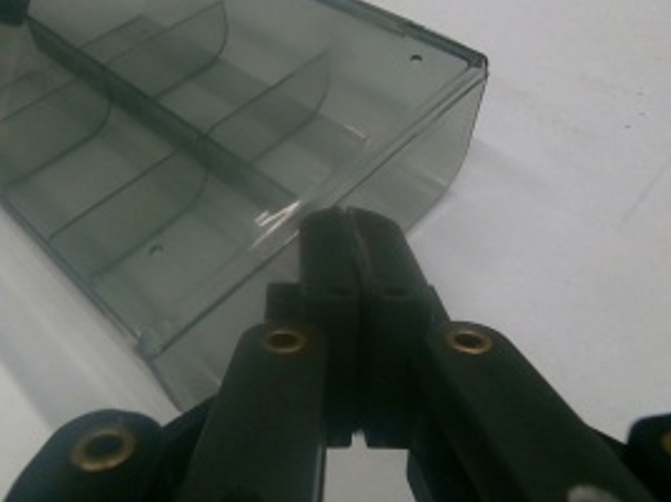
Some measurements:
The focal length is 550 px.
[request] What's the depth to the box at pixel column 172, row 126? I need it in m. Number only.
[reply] 0.21
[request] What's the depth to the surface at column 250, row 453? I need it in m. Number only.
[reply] 0.05
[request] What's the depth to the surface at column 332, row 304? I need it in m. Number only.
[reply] 0.08
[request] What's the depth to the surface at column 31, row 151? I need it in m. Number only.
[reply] 0.20
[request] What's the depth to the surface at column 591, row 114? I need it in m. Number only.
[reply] 0.22
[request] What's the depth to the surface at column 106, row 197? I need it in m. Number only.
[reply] 0.19
